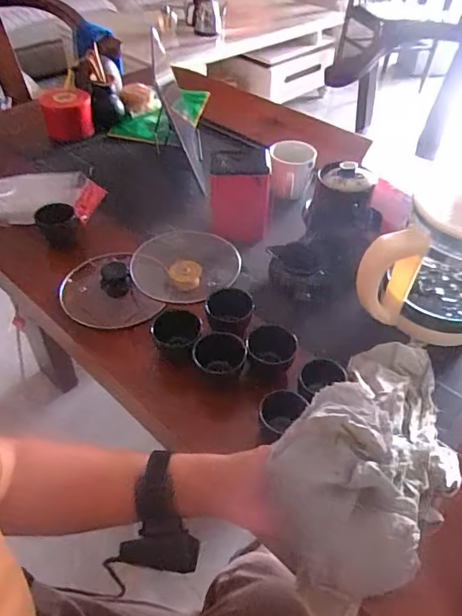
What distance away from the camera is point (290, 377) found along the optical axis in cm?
57.3

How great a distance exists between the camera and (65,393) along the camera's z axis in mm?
1450

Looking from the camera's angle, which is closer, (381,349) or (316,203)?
(381,349)

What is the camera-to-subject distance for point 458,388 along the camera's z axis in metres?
0.595

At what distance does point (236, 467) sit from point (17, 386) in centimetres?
120.3

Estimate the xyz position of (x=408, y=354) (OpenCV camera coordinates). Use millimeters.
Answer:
(225, 59, 592)

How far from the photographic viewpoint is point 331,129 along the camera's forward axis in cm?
112.0

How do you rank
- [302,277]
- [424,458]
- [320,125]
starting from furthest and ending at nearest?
[320,125]
[302,277]
[424,458]

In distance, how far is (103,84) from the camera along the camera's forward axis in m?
1.050

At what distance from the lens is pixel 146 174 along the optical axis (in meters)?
0.957

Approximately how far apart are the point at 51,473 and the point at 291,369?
0.287 metres

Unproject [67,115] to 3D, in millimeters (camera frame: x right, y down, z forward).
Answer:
(-355, -420, 1019)

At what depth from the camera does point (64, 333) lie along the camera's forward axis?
2.079 ft

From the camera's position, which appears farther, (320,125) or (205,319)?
(320,125)

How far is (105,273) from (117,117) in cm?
58.5

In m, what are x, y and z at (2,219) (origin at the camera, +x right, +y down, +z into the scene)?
(-0.390, -0.150, 0.798)

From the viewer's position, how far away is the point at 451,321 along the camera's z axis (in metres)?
0.604

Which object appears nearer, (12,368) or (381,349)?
(381,349)

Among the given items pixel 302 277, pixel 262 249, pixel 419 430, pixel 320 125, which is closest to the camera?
pixel 419 430

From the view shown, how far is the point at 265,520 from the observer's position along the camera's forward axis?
0.405m

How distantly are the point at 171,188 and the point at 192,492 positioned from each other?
24.95 inches

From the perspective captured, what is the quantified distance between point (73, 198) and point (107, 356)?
348 millimetres

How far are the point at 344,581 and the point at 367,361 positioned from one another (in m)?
0.280
